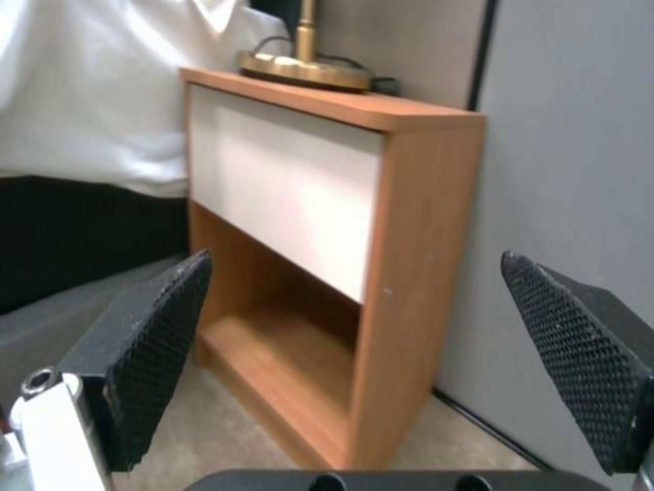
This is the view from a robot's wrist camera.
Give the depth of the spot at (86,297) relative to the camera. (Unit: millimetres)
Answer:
About 496 mm.
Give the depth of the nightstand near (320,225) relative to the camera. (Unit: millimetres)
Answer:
About 376 mm.
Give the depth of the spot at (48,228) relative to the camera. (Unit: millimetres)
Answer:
About 449 mm.
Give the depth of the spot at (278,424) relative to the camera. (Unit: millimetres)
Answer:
About 574 mm.
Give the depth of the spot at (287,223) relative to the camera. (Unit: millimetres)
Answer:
About 414 mm.
